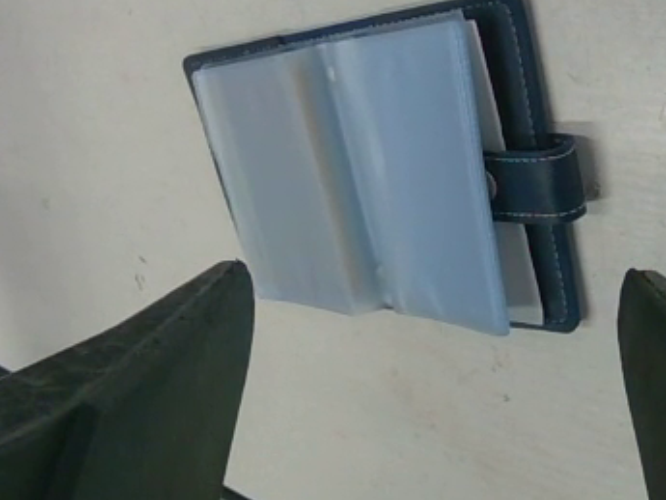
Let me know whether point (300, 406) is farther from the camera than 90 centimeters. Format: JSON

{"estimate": false}

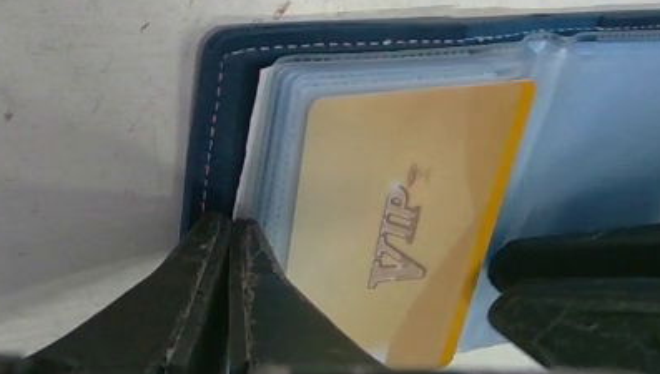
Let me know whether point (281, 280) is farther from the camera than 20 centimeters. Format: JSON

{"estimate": false}

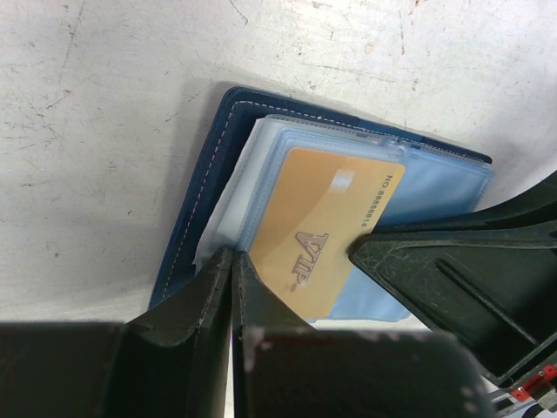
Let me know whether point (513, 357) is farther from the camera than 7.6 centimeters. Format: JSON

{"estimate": true}

